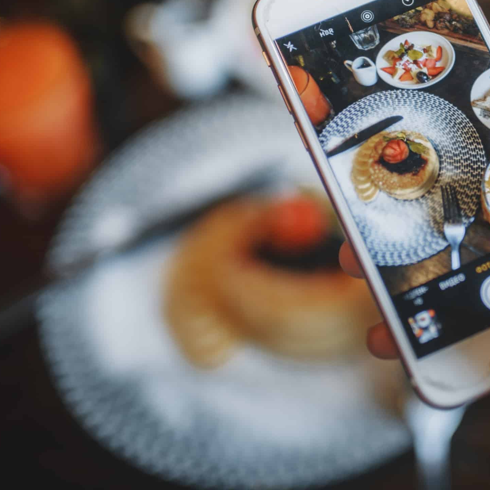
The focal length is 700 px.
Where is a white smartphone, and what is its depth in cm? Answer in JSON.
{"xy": [427, 157], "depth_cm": 21.0}
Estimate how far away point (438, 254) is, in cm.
21.3
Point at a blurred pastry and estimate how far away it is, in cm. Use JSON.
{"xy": [264, 284], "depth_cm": 36.2}
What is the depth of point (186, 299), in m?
0.376
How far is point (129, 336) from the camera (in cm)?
36.7
